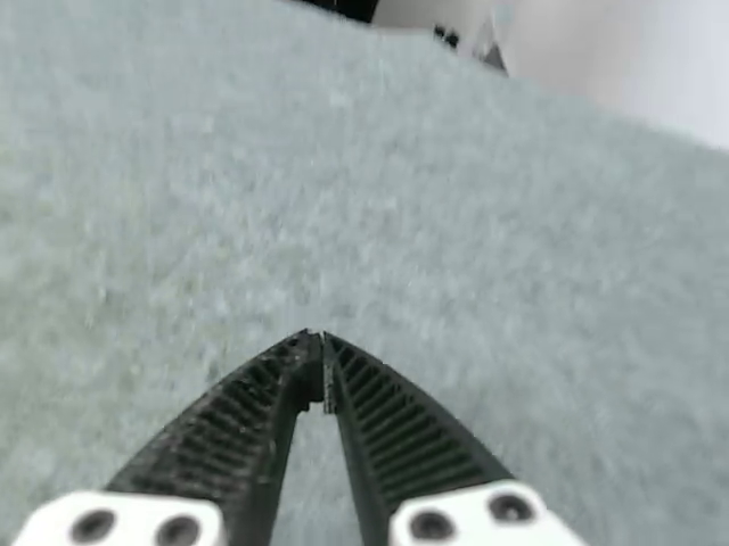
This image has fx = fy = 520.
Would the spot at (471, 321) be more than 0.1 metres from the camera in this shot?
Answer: yes
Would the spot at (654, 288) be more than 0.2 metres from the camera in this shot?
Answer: yes
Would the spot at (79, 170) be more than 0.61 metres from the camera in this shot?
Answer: no
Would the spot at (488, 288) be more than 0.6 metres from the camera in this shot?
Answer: no
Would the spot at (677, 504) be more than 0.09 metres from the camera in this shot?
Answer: yes
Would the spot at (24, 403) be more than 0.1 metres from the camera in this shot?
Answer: yes
